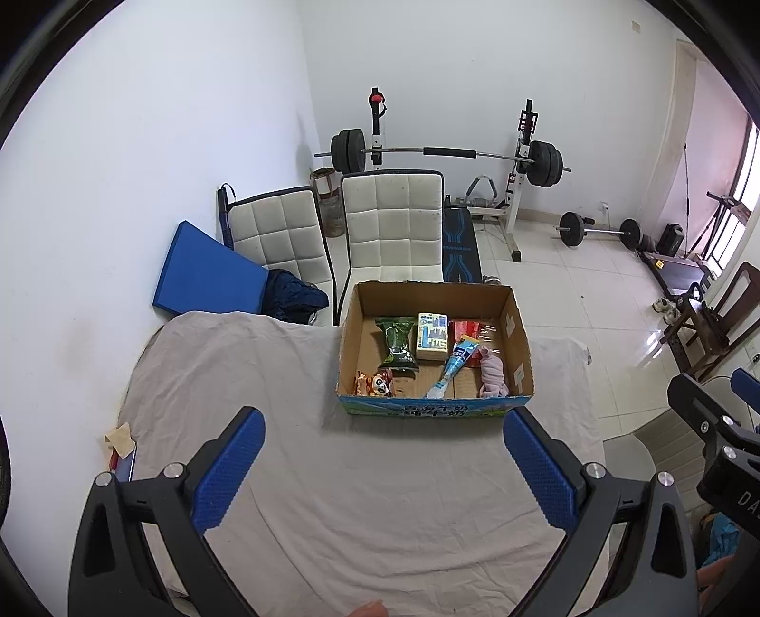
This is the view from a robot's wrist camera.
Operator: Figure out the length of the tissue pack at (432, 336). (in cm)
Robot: Best guess, 10.0 centimetres.
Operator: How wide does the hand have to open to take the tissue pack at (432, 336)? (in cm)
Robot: Probably around 6.2 centimetres.
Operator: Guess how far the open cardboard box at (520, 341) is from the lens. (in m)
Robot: Depth: 0.502 metres.
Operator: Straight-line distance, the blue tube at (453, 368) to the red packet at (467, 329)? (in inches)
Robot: About 3.9 inches apart.
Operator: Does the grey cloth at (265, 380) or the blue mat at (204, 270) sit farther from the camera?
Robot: The blue mat is more distant.
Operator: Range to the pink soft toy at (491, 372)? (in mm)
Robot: The camera is 511 millimetres from the pink soft toy at (491, 372).
